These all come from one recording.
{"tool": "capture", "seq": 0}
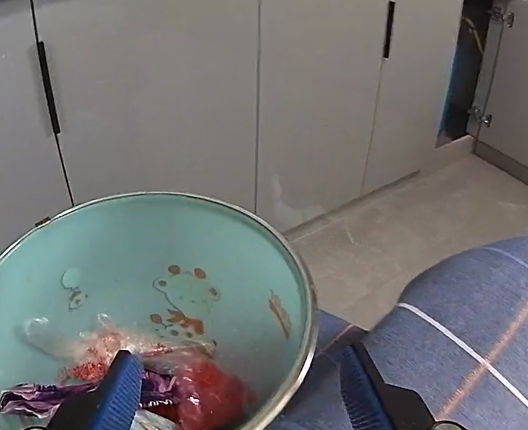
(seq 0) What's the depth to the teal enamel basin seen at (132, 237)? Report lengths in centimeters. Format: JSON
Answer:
{"estimate_cm": 33.4}
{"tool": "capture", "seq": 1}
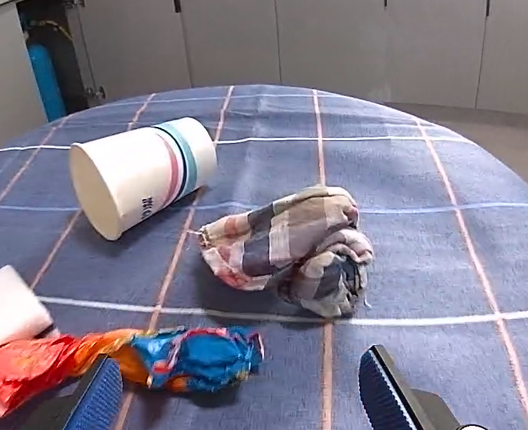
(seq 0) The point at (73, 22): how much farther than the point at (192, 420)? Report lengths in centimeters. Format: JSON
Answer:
{"estimate_cm": 20.4}
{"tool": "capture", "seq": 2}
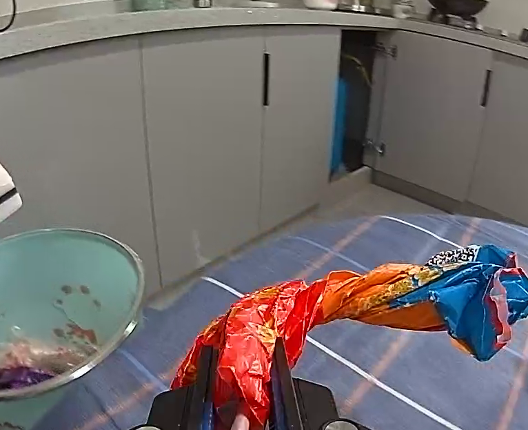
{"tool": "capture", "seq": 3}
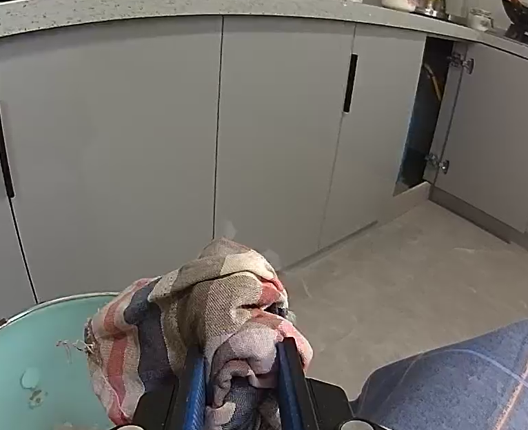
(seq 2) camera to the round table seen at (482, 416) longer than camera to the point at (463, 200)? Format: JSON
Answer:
{"estimate": false}
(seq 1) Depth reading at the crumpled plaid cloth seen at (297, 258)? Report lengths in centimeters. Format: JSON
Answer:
{"estimate_cm": 18.9}
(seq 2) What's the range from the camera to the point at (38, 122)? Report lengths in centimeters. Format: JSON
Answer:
{"estimate_cm": 70.0}
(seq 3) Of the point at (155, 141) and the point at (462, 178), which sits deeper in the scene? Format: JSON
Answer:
{"estimate": "point at (462, 178)"}
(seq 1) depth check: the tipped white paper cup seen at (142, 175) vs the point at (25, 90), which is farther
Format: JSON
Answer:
{"estimate": "point at (25, 90)"}
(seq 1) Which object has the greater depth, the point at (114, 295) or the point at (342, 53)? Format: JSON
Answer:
{"estimate": "point at (342, 53)"}
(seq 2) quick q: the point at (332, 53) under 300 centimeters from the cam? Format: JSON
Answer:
{"estimate": true}
